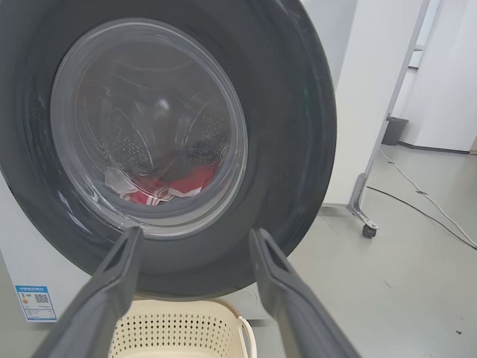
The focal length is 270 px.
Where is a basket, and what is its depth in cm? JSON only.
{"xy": [177, 352], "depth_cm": 59.4}
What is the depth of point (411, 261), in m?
1.013
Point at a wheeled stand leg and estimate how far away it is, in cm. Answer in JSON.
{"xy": [371, 227], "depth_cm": 112.9}
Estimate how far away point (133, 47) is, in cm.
39.3
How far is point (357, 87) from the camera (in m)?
0.979
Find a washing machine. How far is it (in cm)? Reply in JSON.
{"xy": [148, 111], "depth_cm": 46.7}
